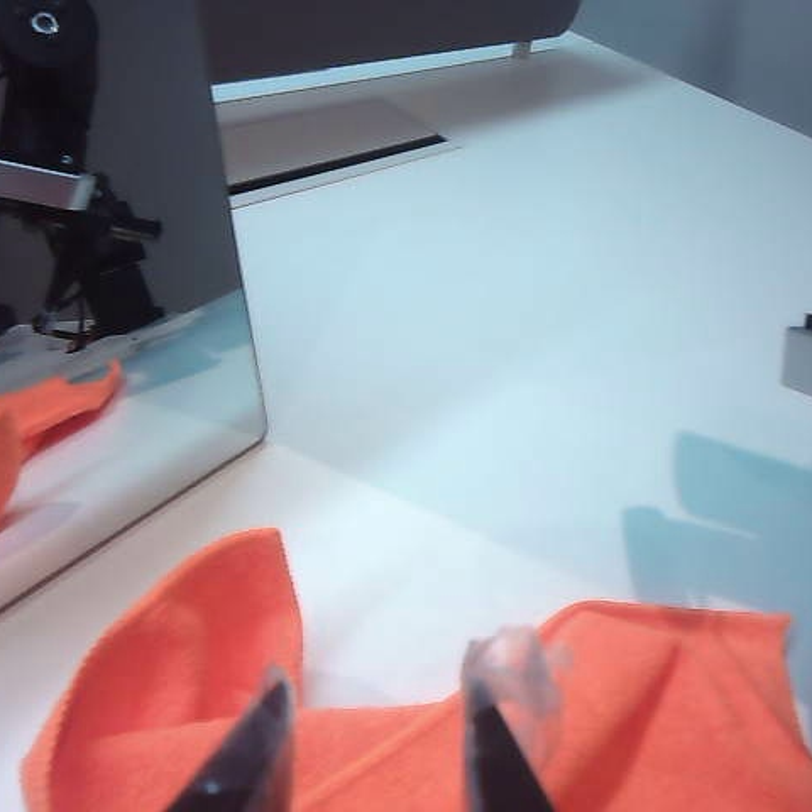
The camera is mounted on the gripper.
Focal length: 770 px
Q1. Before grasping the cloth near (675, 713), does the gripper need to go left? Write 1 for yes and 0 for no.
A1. 0

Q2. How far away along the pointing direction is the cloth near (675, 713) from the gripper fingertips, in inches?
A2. The cloth near (675, 713): 6 inches.

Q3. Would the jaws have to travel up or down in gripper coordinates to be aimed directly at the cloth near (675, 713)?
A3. You'd move down.

